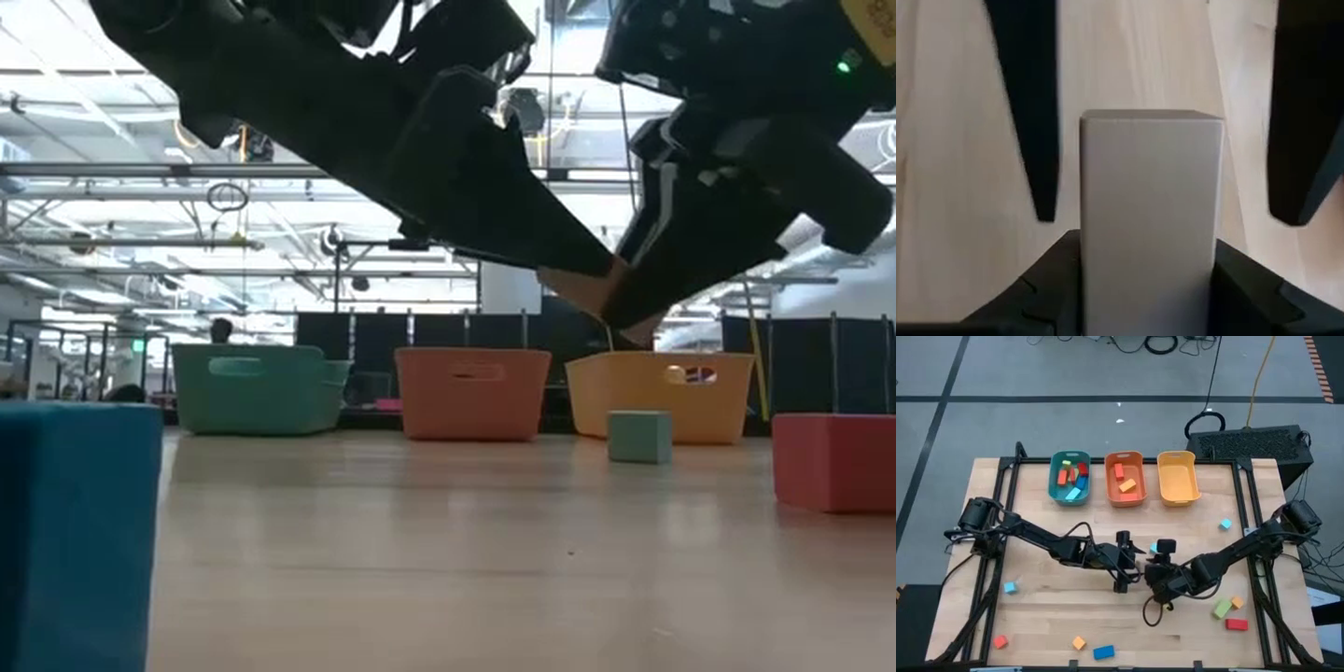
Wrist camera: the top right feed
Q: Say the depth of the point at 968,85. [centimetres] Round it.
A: 18
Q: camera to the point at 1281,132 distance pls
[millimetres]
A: 106
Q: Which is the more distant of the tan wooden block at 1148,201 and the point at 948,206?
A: point at 948,206
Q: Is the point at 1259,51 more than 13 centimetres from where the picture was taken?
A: yes
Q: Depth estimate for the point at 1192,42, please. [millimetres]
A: 265
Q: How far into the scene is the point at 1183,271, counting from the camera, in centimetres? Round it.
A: 8
